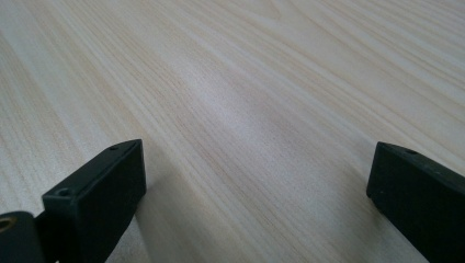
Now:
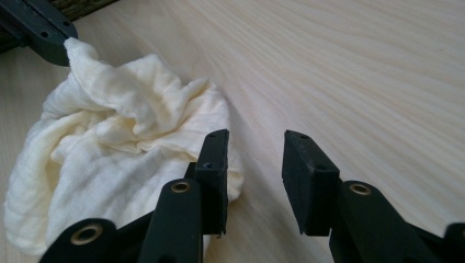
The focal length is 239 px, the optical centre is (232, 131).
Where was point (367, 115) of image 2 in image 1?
out of view
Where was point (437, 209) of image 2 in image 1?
[416, 40]
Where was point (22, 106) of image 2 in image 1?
out of view
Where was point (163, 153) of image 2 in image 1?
out of view
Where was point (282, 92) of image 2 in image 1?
out of view
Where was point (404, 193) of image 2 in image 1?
[391, 31]
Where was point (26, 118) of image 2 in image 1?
out of view
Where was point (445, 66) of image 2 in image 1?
out of view
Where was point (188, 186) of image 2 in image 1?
on the gripper
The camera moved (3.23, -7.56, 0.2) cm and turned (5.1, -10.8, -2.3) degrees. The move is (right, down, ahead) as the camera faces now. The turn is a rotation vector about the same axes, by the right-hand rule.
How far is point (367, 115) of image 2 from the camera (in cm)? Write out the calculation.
Match in image 1: out of view, so can't triangulate
Estimated depth ≈ 15.1 cm
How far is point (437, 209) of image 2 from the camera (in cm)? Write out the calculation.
Match in image 1: (416, 40)
Lens distortion: small
Corrected for the turn = (416, 40) rotated by (-5.1, 10.8, 2.3) degrees = (497, 58)
Parallax in y = 58 − 209 = -151 px
Pixels from centre = 58 − 131 = -73 px
Depth = (focal length × move down − pixels from centre × move ahead) / parallax = (239 × (-7.56) − (-73) × 0.2) / (-151) = (-1806.84 − (-14.6)) / (-151) = -1792.24 / (-151) = 11.9 cm
